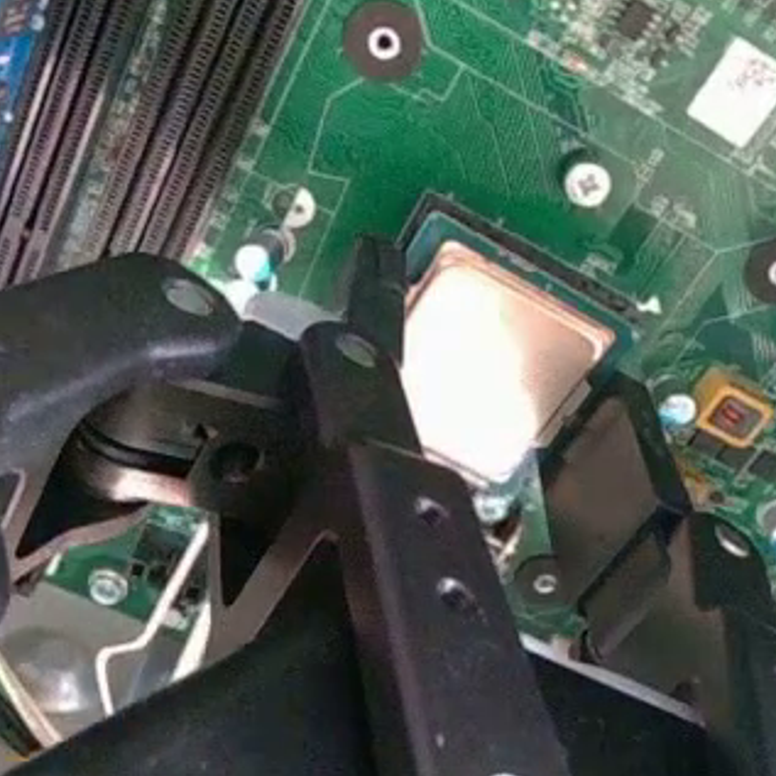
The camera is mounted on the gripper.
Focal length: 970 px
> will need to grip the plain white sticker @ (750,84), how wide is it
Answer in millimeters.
12
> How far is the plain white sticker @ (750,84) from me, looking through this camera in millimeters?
147
